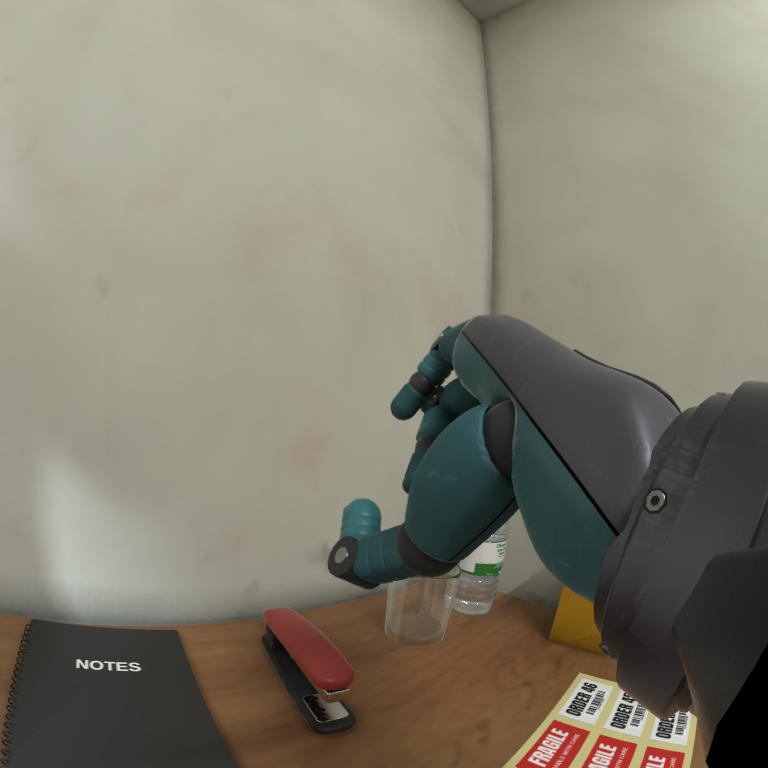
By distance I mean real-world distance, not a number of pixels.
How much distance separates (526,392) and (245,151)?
0.431 m

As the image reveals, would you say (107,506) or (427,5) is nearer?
(107,506)

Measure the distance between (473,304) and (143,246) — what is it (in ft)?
1.794

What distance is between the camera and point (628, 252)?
485 mm

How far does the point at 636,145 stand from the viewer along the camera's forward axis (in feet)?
1.540

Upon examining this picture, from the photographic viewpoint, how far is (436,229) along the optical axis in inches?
22.69

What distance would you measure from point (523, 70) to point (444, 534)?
120.3 centimetres

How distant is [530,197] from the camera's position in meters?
0.652

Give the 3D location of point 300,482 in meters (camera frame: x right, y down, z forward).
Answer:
(-0.096, 0.114, 0.394)

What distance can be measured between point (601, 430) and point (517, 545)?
59.2 cm

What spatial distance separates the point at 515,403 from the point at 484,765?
27.2cm

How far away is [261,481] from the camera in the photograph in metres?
0.361

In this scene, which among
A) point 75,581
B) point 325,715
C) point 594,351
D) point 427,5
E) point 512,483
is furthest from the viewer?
point 427,5

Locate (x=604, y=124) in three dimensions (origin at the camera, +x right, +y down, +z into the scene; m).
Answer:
(0.477, -0.562, 0.522)

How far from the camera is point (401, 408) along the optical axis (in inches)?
6.93

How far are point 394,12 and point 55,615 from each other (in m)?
1.233

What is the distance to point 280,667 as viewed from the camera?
238 millimetres

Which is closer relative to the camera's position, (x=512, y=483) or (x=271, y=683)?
(x=512, y=483)

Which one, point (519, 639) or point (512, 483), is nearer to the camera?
point (512, 483)

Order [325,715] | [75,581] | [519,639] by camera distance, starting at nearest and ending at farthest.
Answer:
[325,715] < [75,581] < [519,639]

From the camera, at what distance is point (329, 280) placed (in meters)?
0.426

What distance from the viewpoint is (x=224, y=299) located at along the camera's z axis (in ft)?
1.101

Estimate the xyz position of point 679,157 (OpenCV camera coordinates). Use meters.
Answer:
(0.549, -0.421, 0.403)
